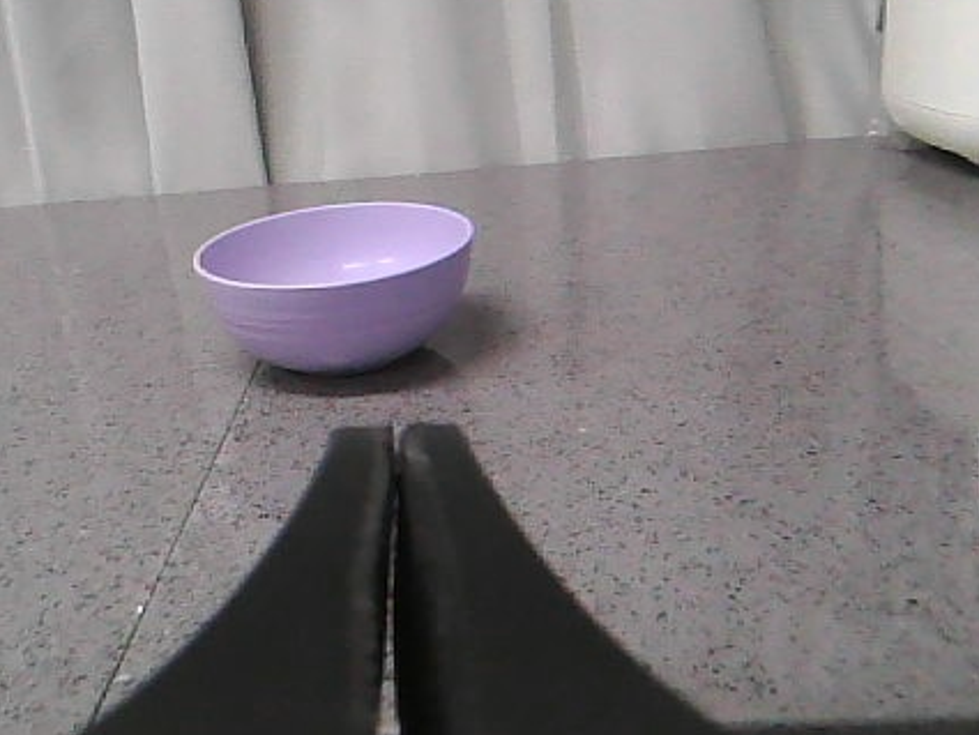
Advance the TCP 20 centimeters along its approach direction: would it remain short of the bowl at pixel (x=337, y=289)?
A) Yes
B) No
A
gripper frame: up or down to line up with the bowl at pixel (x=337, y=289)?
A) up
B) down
B
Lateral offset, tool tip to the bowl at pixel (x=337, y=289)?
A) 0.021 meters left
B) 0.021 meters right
A
